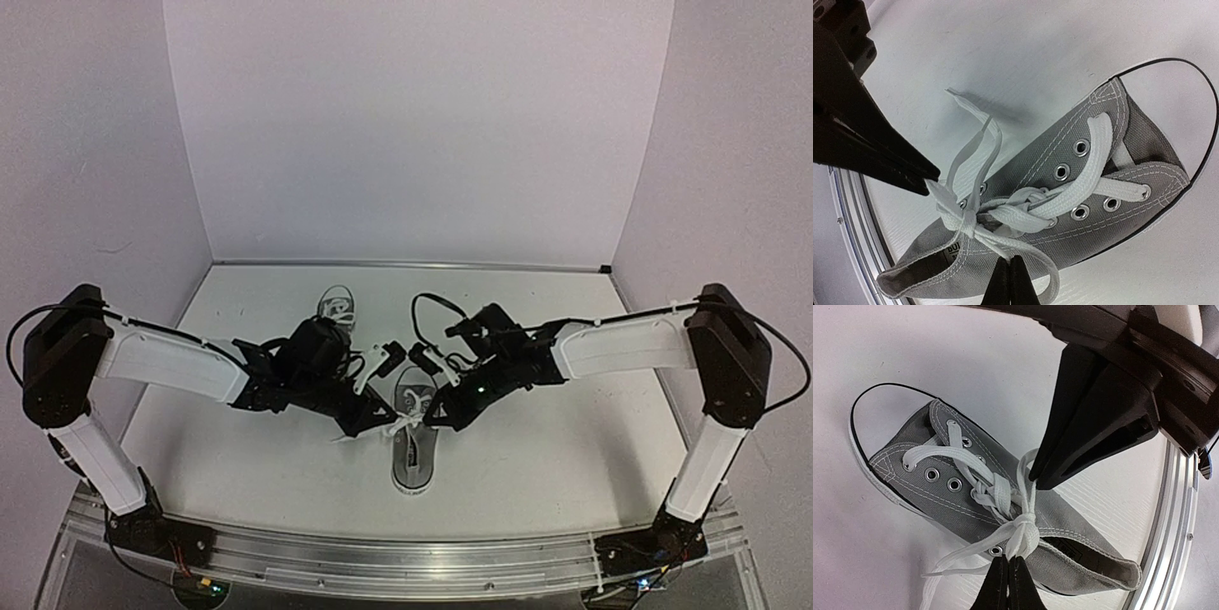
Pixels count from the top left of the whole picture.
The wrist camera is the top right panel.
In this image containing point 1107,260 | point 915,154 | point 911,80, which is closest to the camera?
point 915,154

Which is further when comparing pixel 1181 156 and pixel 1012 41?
pixel 1012 41

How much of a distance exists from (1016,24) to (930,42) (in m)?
0.114

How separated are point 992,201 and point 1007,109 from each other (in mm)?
94

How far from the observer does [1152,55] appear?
132mm

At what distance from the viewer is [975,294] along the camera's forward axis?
0.123 m

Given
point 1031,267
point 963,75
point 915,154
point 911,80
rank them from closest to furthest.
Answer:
point 915,154 < point 1031,267 < point 963,75 < point 911,80

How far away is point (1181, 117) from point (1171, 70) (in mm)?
27

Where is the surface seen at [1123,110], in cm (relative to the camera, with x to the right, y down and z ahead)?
(5.5, -2.1, 9.8)

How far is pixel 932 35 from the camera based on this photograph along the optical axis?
233 millimetres

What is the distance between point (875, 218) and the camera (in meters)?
0.235

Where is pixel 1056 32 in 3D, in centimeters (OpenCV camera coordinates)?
(3.9, -10.3, 16.7)

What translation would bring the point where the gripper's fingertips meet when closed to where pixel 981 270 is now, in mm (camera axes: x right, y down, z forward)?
(-19, 16, 19)

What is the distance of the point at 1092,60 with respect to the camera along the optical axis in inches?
5.98

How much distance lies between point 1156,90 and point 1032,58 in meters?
0.109

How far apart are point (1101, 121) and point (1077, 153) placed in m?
0.023

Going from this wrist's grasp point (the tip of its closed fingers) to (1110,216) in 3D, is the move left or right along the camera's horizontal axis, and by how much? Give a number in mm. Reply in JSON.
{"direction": "right", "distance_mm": 47}

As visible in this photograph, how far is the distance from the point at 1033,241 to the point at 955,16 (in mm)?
251

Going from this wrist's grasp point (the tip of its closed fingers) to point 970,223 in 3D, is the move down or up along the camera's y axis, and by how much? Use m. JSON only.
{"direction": "up", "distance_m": 0.020}

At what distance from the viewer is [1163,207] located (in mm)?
97

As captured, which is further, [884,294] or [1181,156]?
[884,294]

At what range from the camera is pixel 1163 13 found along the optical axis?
0.129m

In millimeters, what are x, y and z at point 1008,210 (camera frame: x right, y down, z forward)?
(-1, 26, 95)

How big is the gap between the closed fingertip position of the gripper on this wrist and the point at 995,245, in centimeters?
1.3

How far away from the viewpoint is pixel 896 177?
0.080 metres

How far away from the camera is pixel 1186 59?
0.120m

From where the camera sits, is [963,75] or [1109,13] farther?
[963,75]
